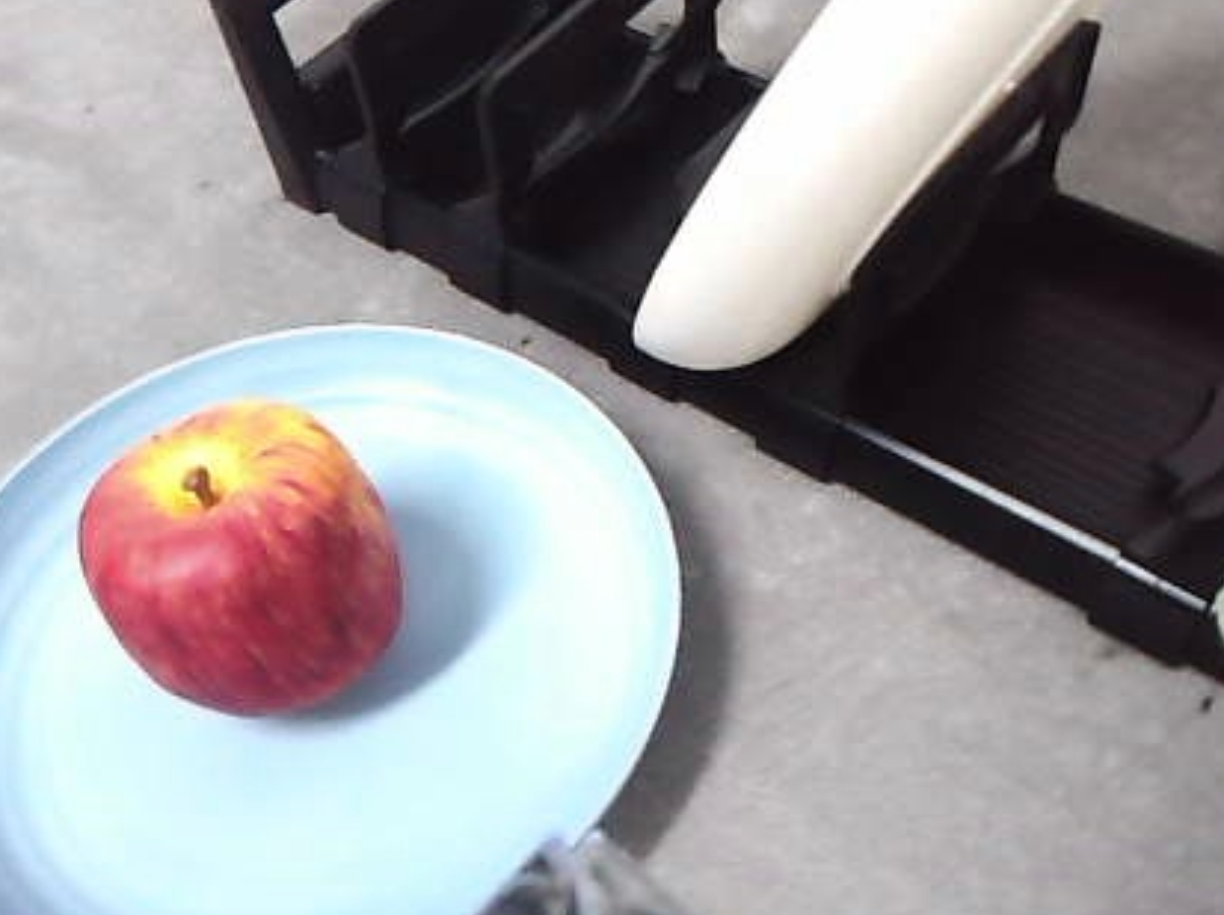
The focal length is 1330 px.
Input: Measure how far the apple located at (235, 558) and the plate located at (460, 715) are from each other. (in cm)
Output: 7.4 cm
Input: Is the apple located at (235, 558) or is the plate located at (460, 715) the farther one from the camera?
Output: The plate
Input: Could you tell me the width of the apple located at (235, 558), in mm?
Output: 67 mm
